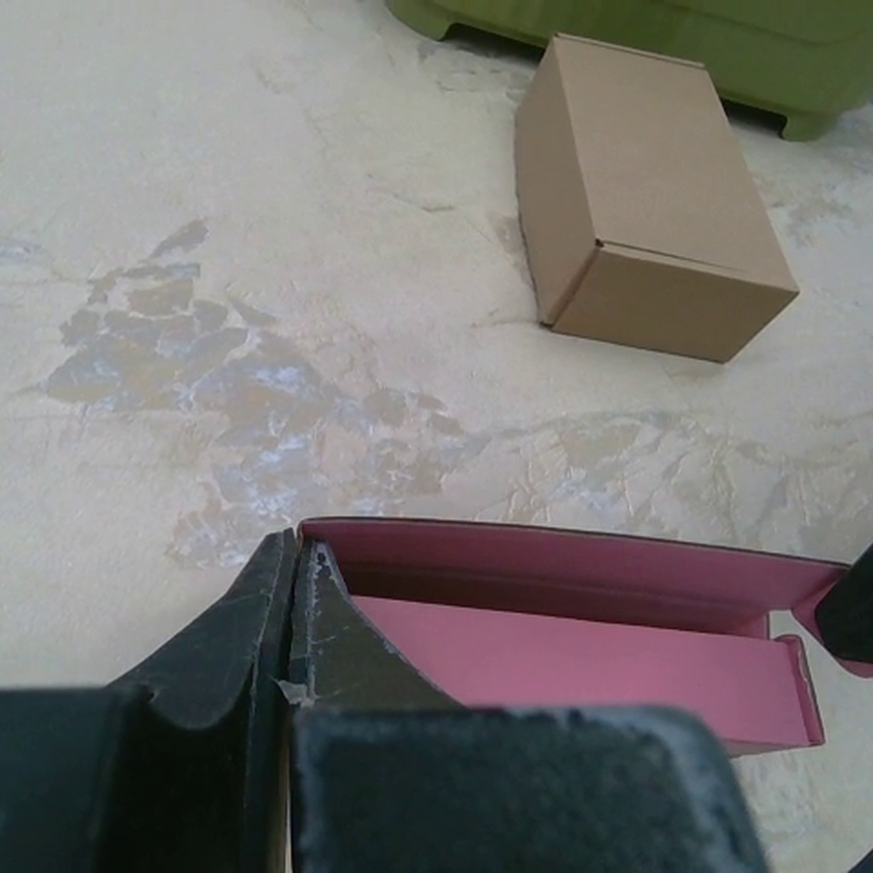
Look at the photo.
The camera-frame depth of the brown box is 31.7 centimeters.
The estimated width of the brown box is 12.9 centimeters.
